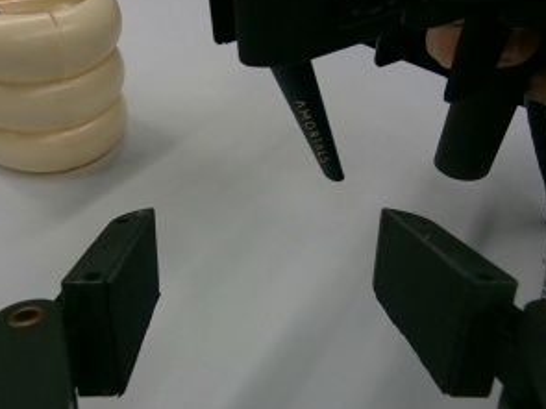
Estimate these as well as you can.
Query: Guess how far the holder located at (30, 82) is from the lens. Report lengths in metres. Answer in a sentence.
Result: The distance from the camera to the holder located at (30, 82) is 0.201 m.
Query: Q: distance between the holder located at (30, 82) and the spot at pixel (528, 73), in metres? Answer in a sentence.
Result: The segment joining the holder located at (30, 82) and the spot at pixel (528, 73) has a length of 0.225 m.
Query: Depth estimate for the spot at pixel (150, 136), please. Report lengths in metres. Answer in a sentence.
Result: Along the camera's viewing axis, the spot at pixel (150, 136) is 0.297 m out.
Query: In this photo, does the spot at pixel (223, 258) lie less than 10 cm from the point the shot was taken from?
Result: Nope.
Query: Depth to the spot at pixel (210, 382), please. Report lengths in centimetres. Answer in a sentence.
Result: The camera sees the spot at pixel (210, 382) at a depth of 18.9 cm.
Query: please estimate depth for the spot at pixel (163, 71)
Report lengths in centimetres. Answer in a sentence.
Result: From where the picture was taken, the spot at pixel (163, 71) is about 36.0 cm away.
